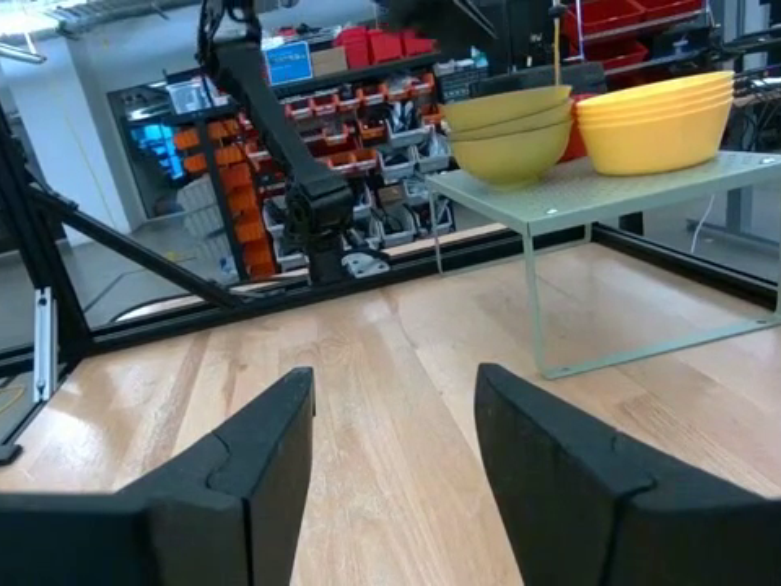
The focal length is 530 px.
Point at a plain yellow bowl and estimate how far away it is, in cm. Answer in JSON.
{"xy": [508, 160], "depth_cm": 47.8}
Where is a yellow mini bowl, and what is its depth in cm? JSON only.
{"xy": [685, 87], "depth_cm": 39.6}
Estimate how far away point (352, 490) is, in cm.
36.0
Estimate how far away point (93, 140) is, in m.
4.778
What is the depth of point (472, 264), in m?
0.737
